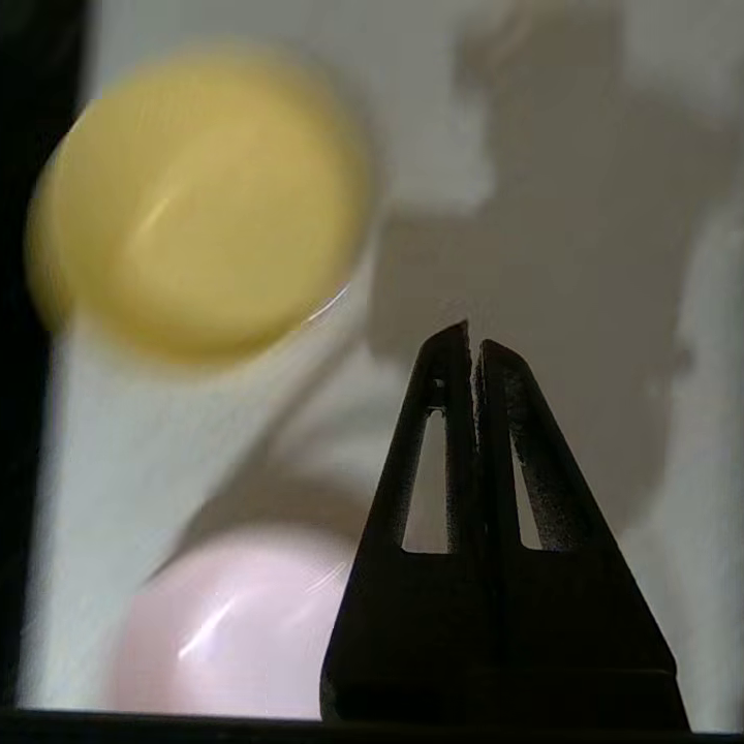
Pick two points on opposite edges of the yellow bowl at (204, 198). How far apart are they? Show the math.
Real size ≈ 12.2 cm
Opposite edges: (53, 156), (360, 243)
Size in the image = sqrt((360 - 53)^2 + (243 - 156)^2) = 319 px
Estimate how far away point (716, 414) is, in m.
0.269
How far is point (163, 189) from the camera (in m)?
0.290
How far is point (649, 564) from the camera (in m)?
0.265
